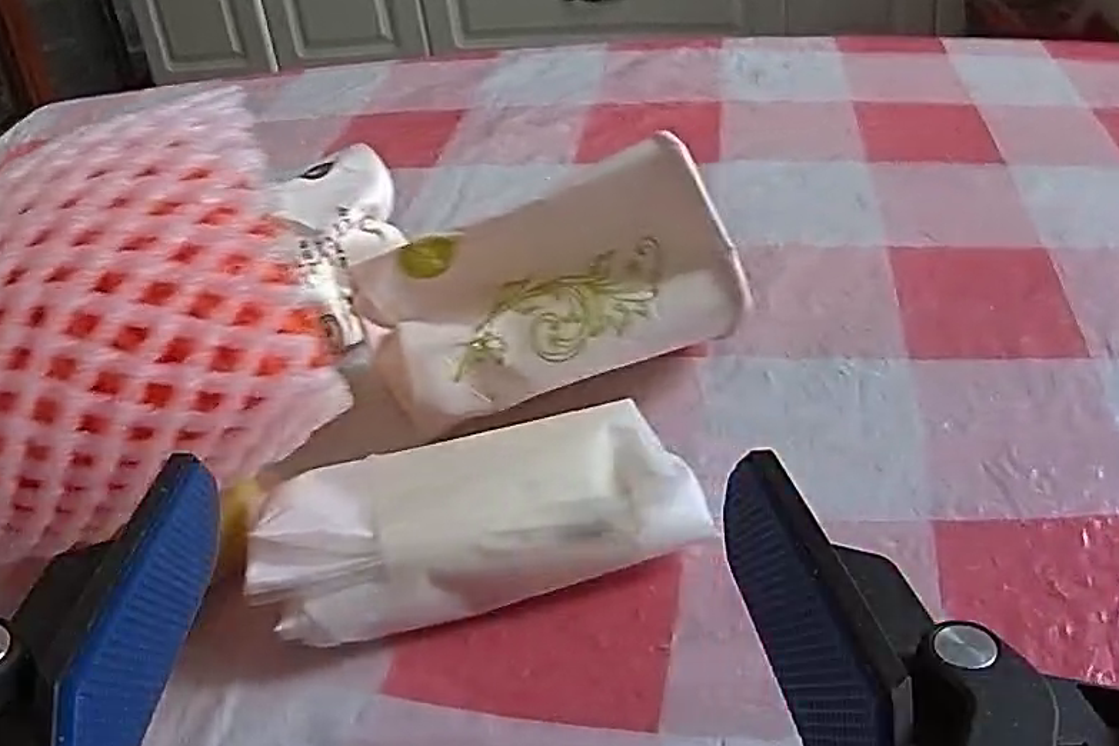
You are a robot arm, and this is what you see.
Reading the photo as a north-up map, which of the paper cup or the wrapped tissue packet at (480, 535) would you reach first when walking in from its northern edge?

the paper cup

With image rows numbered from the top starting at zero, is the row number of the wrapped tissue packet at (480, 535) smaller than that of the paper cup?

no

